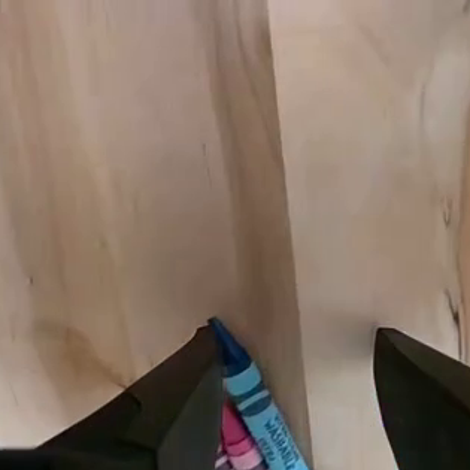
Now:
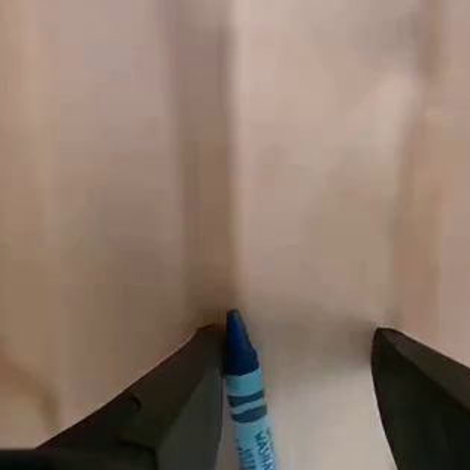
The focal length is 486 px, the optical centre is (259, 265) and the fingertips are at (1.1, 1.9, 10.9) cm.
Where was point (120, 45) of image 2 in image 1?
[161, 51]
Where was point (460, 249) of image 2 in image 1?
out of view
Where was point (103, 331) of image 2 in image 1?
[169, 327]
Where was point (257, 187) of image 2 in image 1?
[304, 187]
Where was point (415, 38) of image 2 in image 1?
out of view
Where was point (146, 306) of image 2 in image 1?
[206, 304]
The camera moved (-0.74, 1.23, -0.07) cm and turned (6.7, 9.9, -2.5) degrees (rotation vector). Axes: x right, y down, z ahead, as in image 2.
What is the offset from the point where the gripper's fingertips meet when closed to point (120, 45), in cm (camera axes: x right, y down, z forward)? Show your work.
In image 1: (161, 51)
Lens distortion: small
Corrected for the turn = (161, 51) rotated by (-6.7, -9.9, 2.5) degrees = (85, 102)
Disparity in y = 102 - 45 = 57 px
Pixels from centre = 102 - 265 = -163 px
Depth = (focal length · move down - pixels from centre · move ahead) / disparity = (486 · 1.23 - (-163) · (-0.07)) / 57 = (597.78 - 11.41) / 57 = 586.37 / 57 = 10.3 cm
Right of the camera = (x - centre x) · depth / focal length = (120 - 259) · 10.3 / 486 = -2.9 cm
Down from the camera = (y - centre y) · depth / focal length = (45 - 265) · 10.3 / 486 = -4.7 cm
Offset = (right, down, depth) - fingertips = (-2.9, -4.7, 10.3) - (1.1, 1.9, 10.9) = (-4.0, -6.6, -0.6) cm
Between the fingers? no
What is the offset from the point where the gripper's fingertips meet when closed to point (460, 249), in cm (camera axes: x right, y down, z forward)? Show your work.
In image 1: out of view, so can't triangulate
Depth by eye ≈ 10.7 cm
Right of the camera = (x - centre x) · depth / focal length = (460 - 259) · 10.7 / 486 = 4.4 cm
Down from the camera = (y - centre y) · depth / focal length = (249 - 265) · 10.7 / 486 = -0.4 cm
Offset = (right, down, depth) - fingertips = (4.4, -0.4, 10.7) - (1.1, 1.9, 10.9) = (3.3, -2.3, -0.2) cm
Between the fingers? no
